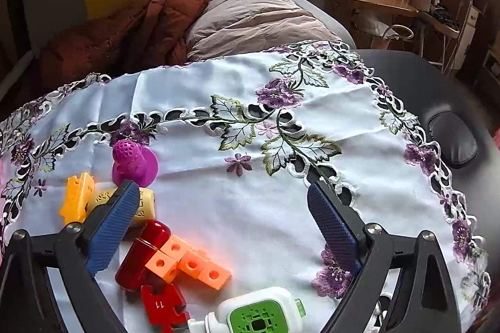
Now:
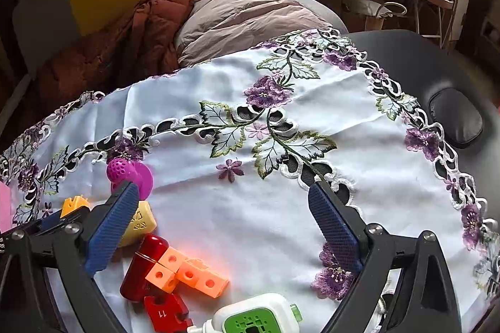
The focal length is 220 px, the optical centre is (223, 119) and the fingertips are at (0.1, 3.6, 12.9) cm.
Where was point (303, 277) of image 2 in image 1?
[304, 274]
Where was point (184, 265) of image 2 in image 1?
[188, 255]
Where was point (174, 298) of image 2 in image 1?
[173, 289]
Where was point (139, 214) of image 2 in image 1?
[141, 202]
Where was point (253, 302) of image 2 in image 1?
[260, 294]
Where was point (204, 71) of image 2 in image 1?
[216, 66]
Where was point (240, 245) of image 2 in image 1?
[244, 239]
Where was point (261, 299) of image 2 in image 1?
[268, 292]
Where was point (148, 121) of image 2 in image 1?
[157, 108]
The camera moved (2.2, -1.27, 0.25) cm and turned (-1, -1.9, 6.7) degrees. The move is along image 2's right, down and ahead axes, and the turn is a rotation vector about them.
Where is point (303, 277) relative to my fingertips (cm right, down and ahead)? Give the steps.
In image 1: (304, 274)
Lens distortion: too large to triangulate
Depth: about 14.2 cm
Right of the camera: about 6.8 cm
Down from the camera: about 13.4 cm
From the fingertips = (right, down, depth) - fingertips = (6.8, 13.4, 14.2) - (0.1, 3.6, 12.9) = (6.7, 9.8, 1.3) cm
Would closing now pinch that exact spot? no
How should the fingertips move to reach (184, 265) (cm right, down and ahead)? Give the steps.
In image 1: (188, 255)
Lens distortion: too large to triangulate
Depth: about 15.1 cm
Right of the camera: about -3.2 cm
Down from the camera: about 12.2 cm
From the fingertips = (right, down, depth) - fingertips = (-3.2, 12.2, 15.1) - (0.1, 3.6, 12.9) = (-3.3, 8.6, 2.2) cm
Would closing now pinch that exact spot? no
